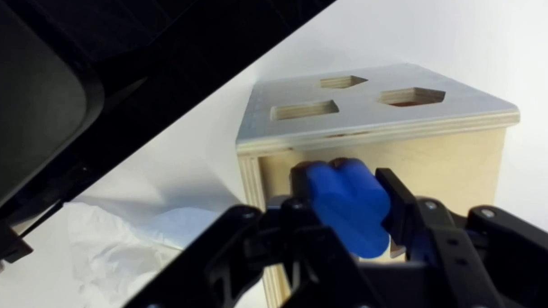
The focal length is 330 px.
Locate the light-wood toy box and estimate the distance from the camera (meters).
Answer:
[449, 164], 0.182 meters

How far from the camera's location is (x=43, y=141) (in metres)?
0.157

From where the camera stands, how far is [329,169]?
0.164 m

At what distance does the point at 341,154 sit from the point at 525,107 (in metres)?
0.249

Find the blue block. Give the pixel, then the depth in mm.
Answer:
[349,209], 145 mm

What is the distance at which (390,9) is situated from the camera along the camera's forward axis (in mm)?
276

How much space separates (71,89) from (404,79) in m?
0.207

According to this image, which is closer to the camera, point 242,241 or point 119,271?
point 242,241

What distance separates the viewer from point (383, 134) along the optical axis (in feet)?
0.538

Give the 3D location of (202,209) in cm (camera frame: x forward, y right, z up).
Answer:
(34.0, -7.3, -5.7)

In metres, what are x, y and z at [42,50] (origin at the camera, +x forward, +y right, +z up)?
(0.140, -0.097, 0.043)

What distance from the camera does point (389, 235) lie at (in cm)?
14.3

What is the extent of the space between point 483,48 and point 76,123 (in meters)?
0.318

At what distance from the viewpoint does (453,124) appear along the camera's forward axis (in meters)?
0.163

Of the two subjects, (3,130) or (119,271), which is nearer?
(3,130)

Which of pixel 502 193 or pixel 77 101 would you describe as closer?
pixel 77 101

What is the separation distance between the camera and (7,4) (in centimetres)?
13.4

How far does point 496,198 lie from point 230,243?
359mm

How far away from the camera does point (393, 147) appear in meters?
0.178
